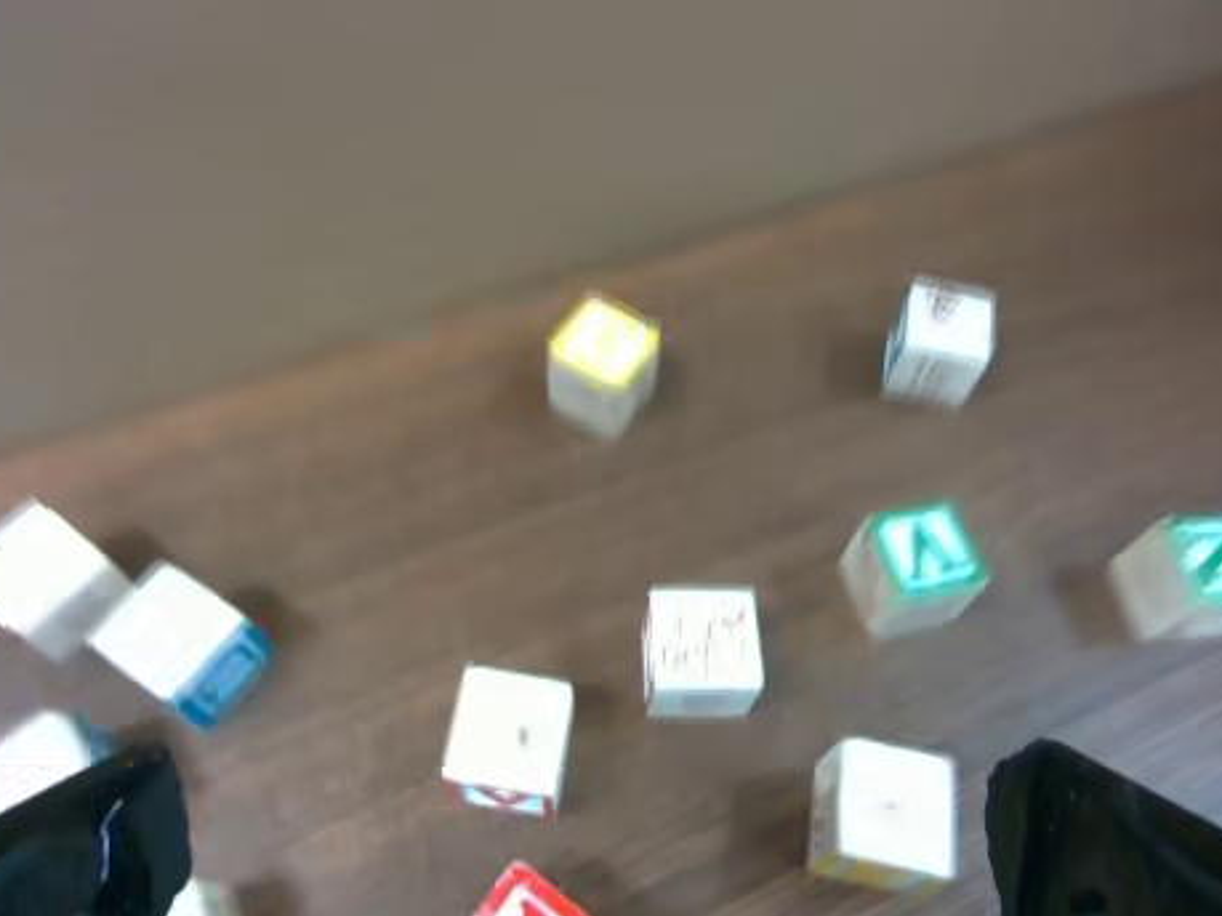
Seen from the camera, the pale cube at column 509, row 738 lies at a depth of 226 mm.
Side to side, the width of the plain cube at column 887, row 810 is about 38 mm.
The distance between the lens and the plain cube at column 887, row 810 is 220 mm.
